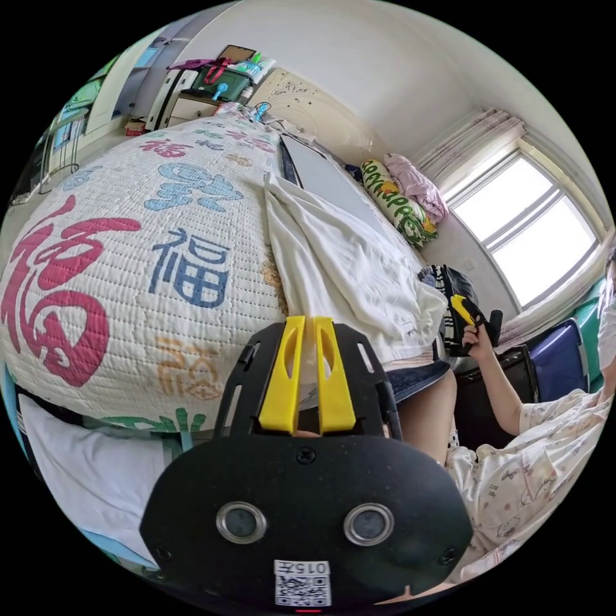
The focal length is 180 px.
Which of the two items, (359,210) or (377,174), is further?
(377,174)

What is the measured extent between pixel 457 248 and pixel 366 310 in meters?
2.397

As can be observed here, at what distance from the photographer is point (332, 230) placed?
444 millimetres

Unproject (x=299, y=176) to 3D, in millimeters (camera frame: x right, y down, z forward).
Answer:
(-38, -555, 602)

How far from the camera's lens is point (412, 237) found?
6.289ft

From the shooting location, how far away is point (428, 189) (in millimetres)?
1493

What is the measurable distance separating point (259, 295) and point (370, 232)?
1.732 ft

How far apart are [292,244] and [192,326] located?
0.238 metres

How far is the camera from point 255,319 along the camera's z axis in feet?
0.776

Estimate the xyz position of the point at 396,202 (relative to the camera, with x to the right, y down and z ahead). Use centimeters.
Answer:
(97.0, -124.9, 165.7)

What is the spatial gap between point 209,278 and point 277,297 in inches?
4.03

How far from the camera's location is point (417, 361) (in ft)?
1.516

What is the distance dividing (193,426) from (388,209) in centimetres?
231.0

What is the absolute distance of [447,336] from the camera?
810 millimetres

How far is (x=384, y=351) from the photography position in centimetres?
35.0

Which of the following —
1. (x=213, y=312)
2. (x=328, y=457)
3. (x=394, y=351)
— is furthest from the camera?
(x=394, y=351)

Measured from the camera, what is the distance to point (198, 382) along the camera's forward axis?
7.22 inches

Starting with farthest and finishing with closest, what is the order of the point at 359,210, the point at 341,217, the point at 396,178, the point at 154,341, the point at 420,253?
the point at 420,253, the point at 396,178, the point at 359,210, the point at 341,217, the point at 154,341

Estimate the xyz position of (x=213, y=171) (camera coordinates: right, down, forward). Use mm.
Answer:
(-249, -371, 342)

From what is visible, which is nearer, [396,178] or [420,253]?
[396,178]

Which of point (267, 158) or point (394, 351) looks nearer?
point (394, 351)

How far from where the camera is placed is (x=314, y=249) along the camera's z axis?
0.359 m

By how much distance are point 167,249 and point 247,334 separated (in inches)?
6.27
